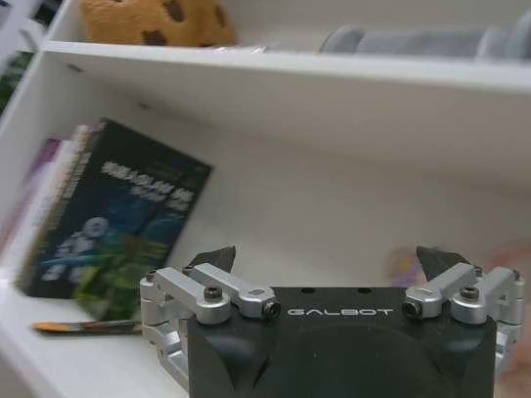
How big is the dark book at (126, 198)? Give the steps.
Physical size ≈ 25.4 cm
Edges: (76, 300), (156, 141)
Size in pixels = √((156 − 76)² + (300 − 141)²) = 178 px
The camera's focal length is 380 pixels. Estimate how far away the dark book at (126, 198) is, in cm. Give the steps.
Depth = focal length × physical size / size in pixels = 380 × 25.4 / 178 = 54.2 cm
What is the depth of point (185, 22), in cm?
61.3
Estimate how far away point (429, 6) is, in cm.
54.5
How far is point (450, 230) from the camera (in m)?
0.431
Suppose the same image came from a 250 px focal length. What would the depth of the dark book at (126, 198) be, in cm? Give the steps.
Depth = focal length × physical size / size in pixels = 250 × 25.4 / 178 = 35.7 cm
